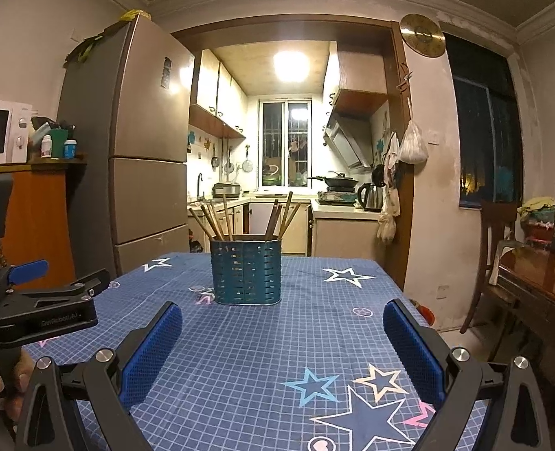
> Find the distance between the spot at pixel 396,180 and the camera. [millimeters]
Looks like 1407 mm.
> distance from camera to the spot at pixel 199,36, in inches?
Roughly 53.5 in from the viewpoint.
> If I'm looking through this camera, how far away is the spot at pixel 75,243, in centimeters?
91.0 cm, roughly.
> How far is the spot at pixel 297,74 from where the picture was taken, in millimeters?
I'd say 2623 mm.
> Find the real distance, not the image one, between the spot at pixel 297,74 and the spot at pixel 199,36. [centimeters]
Roughly 156.1 cm in a straight line.
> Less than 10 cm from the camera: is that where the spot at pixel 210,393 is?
No
